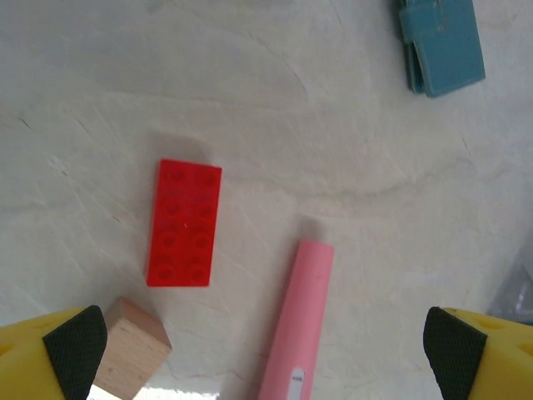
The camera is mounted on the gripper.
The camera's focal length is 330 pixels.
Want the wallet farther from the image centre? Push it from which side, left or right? Left
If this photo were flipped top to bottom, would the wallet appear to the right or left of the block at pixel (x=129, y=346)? Right
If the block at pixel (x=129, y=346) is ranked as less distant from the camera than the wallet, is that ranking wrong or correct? Correct
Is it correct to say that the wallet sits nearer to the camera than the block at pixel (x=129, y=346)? No
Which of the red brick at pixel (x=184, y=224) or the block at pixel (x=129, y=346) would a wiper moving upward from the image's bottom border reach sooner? The block
